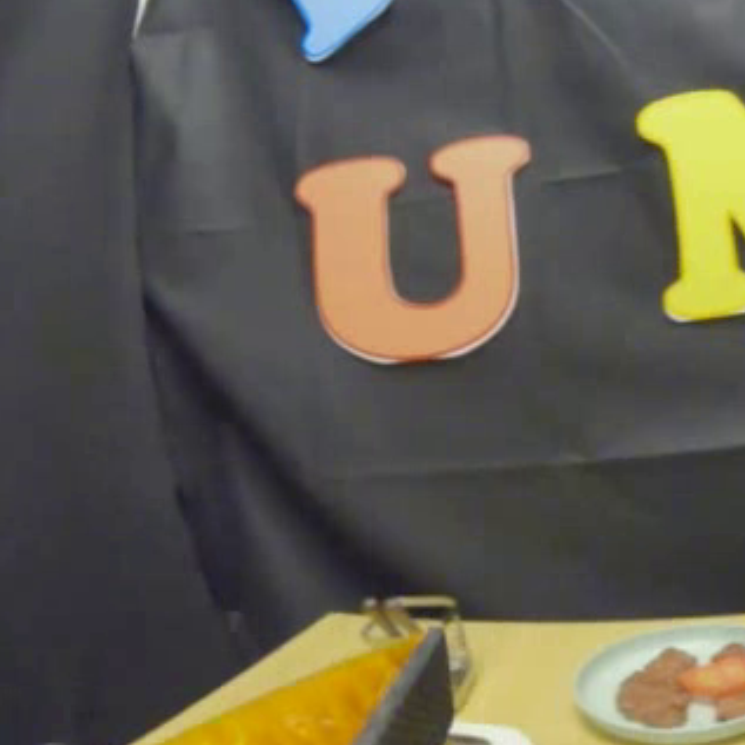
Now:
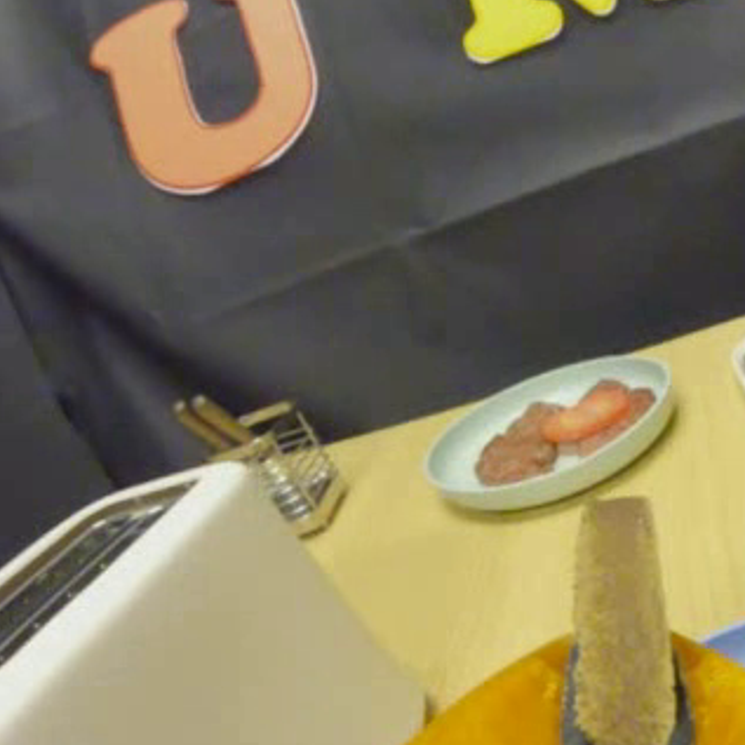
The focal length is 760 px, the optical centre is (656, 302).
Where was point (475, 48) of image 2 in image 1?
[674, 304]
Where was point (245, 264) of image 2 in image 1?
[403, 441]
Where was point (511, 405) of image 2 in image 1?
[649, 644]
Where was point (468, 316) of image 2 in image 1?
[604, 541]
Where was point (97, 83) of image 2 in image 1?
[297, 217]
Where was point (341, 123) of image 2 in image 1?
[531, 339]
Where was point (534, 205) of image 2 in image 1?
[694, 459]
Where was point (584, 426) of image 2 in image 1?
[720, 685]
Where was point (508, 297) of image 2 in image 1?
[646, 533]
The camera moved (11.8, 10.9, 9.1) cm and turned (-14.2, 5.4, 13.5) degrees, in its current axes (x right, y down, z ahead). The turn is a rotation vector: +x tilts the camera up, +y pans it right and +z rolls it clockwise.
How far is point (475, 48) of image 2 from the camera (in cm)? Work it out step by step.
Same point in image 1: (674, 304)
Lens distortion: too large to triangulate
Depth by eye ≈ 79.2 cm
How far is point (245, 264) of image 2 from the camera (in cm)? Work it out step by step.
Same point in image 1: (403, 441)
Lens distortion: too large to triangulate
Depth by eye ≈ 81.5 cm
